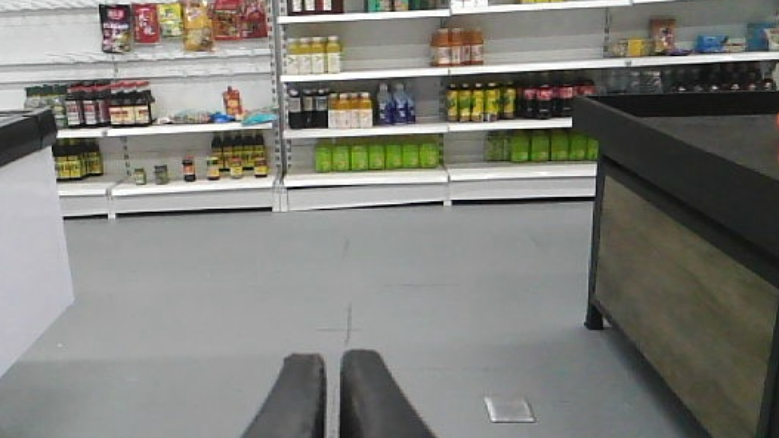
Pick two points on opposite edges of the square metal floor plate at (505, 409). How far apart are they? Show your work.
Physical size ≈ 11.5 cm
Endpoints: (487, 409), (531, 409)
Size in the image = 531 - 487 = 44 px
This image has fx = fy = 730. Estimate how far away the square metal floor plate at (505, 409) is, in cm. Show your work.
Depth = focal length * physical size / size in the image = 730 * 11.5 / 44 = 190.8 cm
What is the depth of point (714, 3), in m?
3.86
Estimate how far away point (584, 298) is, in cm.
262.4
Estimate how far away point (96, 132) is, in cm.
388.9
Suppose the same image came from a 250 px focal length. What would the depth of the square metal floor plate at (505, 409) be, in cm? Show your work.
Depth = focal length * physical size / size in the image = 250 * 11.5 / 44 = 65.3 cm
